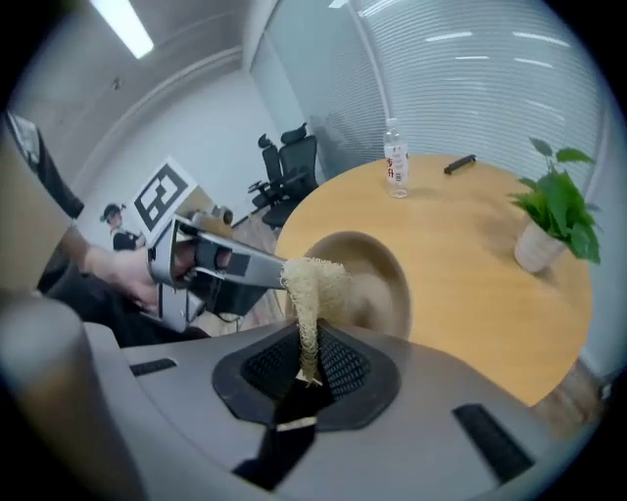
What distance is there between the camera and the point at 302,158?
4.379 feet

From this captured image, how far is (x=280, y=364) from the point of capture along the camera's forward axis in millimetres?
69

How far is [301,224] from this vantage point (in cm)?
51.1

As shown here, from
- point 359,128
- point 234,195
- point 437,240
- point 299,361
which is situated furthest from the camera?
point 234,195

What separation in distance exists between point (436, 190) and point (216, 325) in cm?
189.3

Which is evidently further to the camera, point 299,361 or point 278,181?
point 278,181

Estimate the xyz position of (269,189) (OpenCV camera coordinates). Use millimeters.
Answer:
(-572, -753, 1827)

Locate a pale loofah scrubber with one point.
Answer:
(313, 281)

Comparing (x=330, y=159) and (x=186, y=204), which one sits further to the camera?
(x=330, y=159)

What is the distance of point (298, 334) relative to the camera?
90mm

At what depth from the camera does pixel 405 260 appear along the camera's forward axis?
0.263 metres

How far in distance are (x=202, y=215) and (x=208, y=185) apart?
2854 millimetres

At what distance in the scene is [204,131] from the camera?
1703 mm

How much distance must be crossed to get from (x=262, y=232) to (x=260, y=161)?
4.280 feet

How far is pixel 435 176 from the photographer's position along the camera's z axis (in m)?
0.426

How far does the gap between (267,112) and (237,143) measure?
0.746 meters

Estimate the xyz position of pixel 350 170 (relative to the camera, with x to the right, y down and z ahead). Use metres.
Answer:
(0.202, -0.419, 0.750)

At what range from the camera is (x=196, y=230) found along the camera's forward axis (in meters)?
0.107
